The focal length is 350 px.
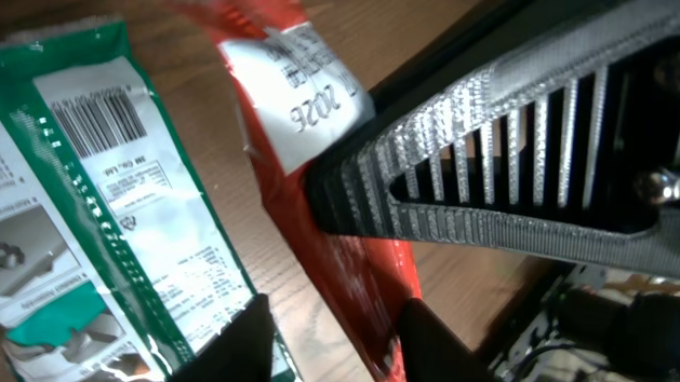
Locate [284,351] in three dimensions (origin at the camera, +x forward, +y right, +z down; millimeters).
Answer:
(270, -43, 124)

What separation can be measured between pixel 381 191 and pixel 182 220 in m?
0.19

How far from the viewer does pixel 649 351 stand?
312mm

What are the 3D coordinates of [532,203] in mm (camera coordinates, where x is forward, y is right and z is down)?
(71, 39, 3)

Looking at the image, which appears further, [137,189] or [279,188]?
[137,189]

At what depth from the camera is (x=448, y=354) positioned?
0.06 metres

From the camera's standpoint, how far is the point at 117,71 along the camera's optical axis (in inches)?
7.88

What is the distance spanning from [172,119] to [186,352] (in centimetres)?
15.2

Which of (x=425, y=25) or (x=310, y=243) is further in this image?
(x=425, y=25)

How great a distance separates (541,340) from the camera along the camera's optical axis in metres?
0.42

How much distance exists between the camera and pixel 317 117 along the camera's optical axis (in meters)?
0.06

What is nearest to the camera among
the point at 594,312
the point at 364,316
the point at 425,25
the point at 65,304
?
the point at 364,316

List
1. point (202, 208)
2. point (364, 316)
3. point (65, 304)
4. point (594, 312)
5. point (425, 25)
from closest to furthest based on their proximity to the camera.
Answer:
1. point (364, 316)
2. point (65, 304)
3. point (202, 208)
4. point (425, 25)
5. point (594, 312)

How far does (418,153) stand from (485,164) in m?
0.01

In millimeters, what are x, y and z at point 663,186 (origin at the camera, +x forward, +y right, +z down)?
(62, 58, -1)

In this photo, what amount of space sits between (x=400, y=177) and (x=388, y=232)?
1.1cm

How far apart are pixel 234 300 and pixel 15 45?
0.19 m

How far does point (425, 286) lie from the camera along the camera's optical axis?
13.72 inches

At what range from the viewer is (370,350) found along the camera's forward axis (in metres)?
0.09

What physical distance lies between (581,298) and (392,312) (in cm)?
41.0

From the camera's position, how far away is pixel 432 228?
70mm

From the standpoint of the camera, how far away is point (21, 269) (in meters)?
0.18
